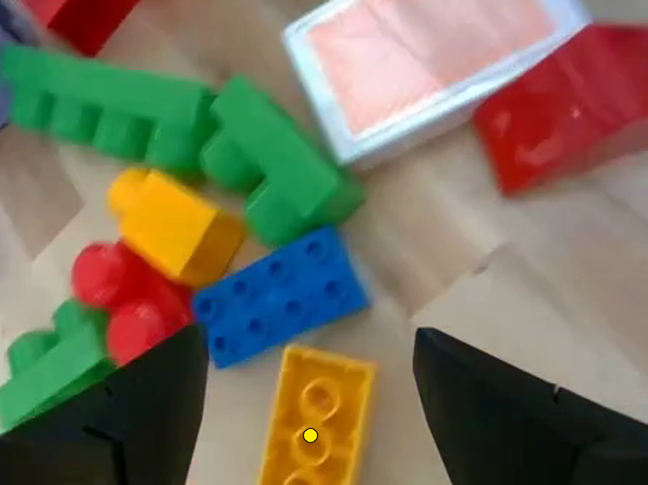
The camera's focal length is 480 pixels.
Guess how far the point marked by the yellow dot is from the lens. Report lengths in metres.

0.165 m

